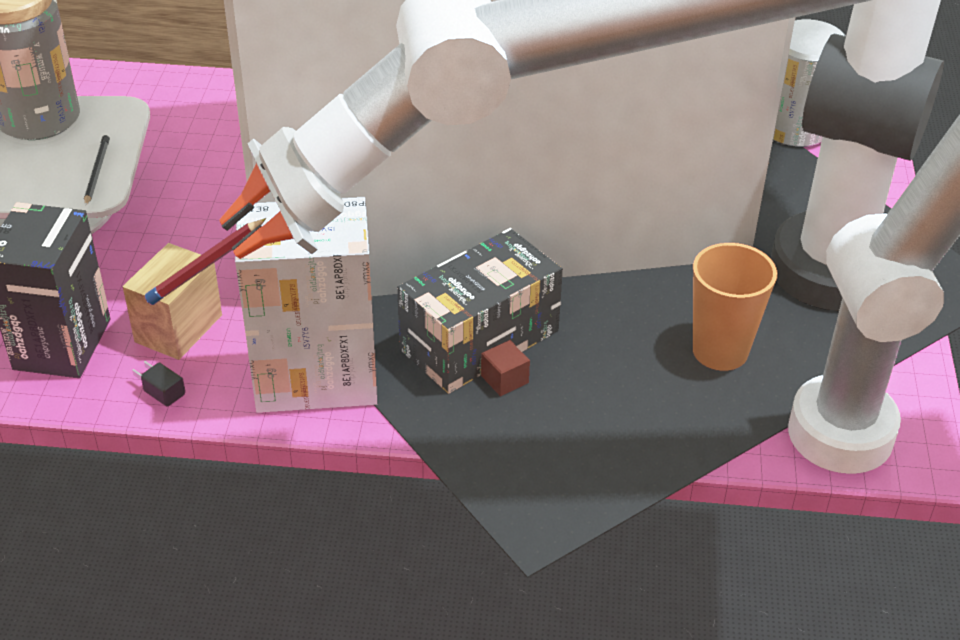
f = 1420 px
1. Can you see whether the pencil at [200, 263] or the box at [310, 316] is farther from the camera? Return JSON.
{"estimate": "box"}
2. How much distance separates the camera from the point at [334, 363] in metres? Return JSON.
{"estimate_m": 1.14}
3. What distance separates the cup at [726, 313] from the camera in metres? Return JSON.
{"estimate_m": 1.16}
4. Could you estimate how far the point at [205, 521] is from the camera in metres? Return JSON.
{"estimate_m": 2.23}
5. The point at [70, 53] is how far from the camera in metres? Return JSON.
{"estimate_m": 2.52}
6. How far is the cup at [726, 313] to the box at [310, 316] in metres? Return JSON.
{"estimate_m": 0.34}
